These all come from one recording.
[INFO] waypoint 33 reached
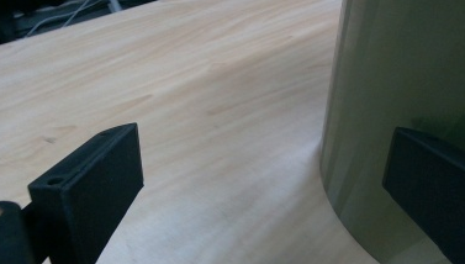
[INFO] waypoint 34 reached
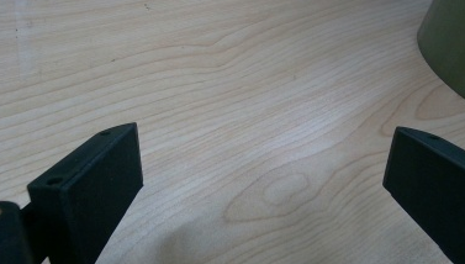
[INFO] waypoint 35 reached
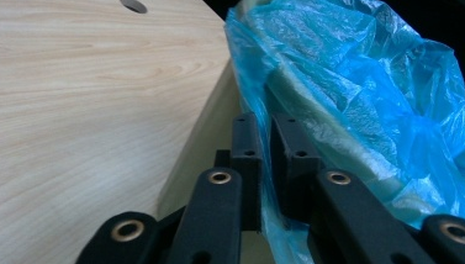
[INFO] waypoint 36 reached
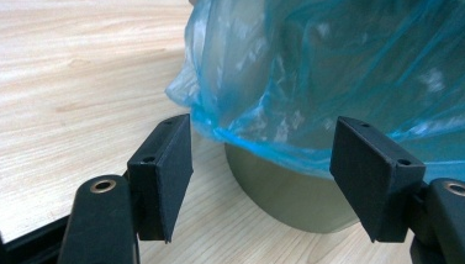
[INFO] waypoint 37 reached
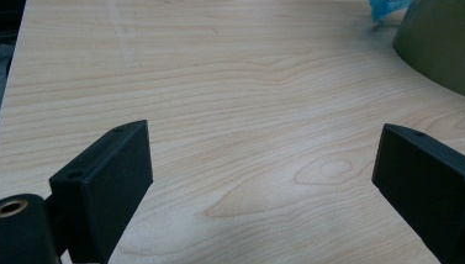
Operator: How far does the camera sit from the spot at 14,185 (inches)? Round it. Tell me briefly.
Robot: Around 5 inches.
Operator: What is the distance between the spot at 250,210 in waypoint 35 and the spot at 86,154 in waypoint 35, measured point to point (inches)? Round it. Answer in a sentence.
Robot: The distance is about 9 inches.
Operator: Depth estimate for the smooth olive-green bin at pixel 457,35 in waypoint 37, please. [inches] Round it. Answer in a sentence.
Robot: The depth is 10 inches.
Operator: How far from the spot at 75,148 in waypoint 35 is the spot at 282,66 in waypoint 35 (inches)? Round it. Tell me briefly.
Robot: Somewhere around 9 inches.
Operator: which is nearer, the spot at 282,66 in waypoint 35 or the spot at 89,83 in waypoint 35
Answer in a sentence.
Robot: The spot at 282,66 in waypoint 35 is closest.
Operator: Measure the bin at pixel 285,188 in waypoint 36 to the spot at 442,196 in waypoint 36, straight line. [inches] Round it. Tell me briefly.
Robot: 6 inches
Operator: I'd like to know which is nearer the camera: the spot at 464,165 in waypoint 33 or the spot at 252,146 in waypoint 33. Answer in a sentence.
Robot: It looks like the spot at 464,165 in waypoint 33 is nearer.
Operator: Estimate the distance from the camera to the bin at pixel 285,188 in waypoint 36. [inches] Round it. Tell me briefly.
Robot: 8 inches.
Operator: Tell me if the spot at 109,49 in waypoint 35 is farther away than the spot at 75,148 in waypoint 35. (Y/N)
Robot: Y.
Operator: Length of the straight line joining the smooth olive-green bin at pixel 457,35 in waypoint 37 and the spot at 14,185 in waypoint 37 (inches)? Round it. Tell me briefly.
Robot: Looks like 14 inches.
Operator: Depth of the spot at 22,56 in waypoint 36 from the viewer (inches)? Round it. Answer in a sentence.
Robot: That's 10 inches.
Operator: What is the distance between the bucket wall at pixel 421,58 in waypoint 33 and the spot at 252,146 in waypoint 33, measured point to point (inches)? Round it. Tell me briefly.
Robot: About 6 inches.
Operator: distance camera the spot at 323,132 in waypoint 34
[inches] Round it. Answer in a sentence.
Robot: The depth is 6 inches.
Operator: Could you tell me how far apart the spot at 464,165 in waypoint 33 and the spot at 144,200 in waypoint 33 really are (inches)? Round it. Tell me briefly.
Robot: Around 7 inches, point to point.
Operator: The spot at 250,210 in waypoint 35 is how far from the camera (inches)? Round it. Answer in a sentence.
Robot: The spot at 250,210 in waypoint 35 sits about 3 inches away.
